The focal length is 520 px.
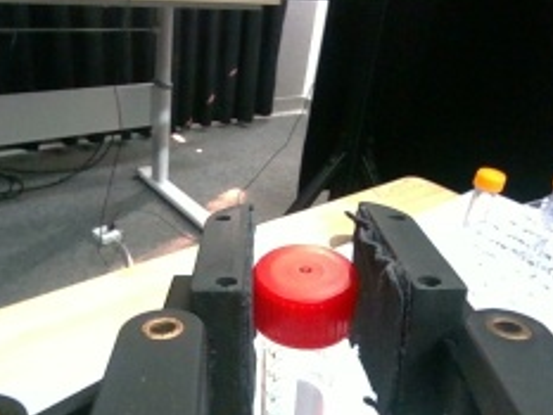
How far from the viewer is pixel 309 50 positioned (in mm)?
2980

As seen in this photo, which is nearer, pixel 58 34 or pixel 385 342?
pixel 385 342

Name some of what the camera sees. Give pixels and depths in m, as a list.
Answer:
- red-capped tube [302,337]: 0.090 m

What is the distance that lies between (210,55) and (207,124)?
1.127ft

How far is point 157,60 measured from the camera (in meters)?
1.744

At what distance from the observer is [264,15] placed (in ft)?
8.337

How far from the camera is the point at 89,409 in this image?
0.065m

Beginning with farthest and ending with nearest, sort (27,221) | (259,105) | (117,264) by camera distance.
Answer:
(259,105) → (27,221) → (117,264)

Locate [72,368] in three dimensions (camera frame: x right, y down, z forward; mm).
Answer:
(-133, 105, 325)

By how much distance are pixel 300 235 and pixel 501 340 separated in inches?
19.59

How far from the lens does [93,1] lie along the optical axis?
1.054m

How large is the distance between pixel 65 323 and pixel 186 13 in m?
2.103

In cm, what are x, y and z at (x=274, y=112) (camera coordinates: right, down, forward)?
(-1.6, -54.2, 299.3)

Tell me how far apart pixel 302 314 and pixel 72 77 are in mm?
2146

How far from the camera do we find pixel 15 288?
52.86 inches

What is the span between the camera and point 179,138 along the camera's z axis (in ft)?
8.094

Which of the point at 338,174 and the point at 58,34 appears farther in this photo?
the point at 58,34

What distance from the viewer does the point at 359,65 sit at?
1565 mm
